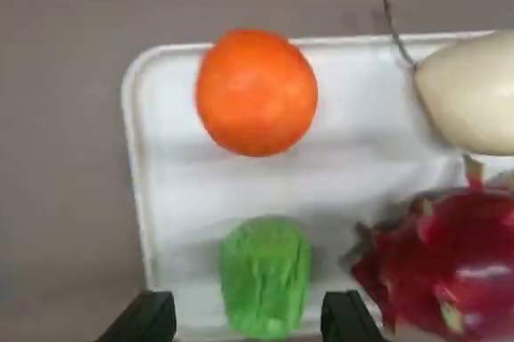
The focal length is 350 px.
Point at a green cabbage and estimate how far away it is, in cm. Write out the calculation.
Pixel: (266, 277)
Endpoints: (220, 278), (310, 278)
Span in the image = 310 - 220 = 90 px
True span ≈ 5.7 cm
Depth = focal length × true span / span in the image = 350 × 5.7 / 90 = 22.2 cm
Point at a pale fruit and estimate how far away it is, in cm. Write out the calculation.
Pixel: (498, 90)
Endpoints: (453, 144), (476, 38)
Span in the image = √((476 - 453)² + (144 - 38)²) = 108 px
True span ≈ 6.7 cm
Depth = focal length × true span / span in the image = 350 × 6.7 / 108 = 21.7 cm
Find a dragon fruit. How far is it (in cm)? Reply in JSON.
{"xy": [467, 268], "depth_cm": 19.3}
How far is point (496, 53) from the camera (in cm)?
20.1
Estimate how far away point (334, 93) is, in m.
0.251
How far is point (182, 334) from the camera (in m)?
0.272
